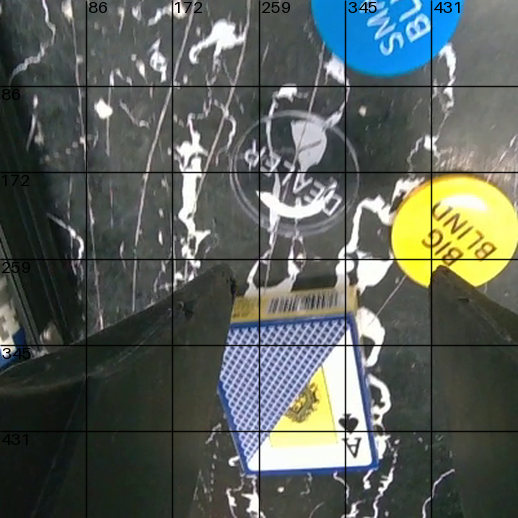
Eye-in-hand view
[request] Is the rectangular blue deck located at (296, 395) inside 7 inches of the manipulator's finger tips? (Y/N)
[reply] Y
